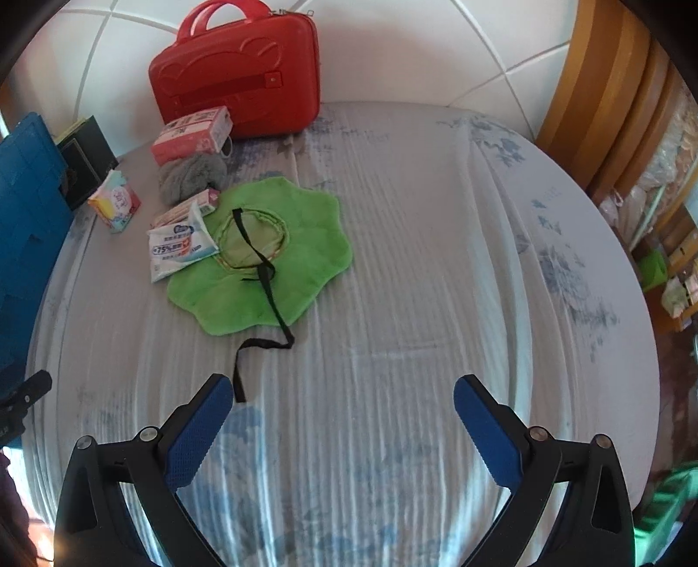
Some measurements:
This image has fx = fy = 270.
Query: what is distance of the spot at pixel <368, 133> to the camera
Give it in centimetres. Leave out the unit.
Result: 40.4
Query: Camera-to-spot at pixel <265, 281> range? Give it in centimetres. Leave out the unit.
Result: 24.3
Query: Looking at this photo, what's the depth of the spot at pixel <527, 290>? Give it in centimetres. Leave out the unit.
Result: 25.1
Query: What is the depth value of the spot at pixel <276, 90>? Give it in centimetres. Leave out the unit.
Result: 30.7
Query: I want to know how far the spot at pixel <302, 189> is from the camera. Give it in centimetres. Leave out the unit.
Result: 31.9
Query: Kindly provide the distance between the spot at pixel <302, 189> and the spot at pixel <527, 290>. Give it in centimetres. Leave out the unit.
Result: 29.6
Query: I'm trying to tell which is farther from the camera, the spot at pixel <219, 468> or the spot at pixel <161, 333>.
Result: spot at pixel <161, 333>
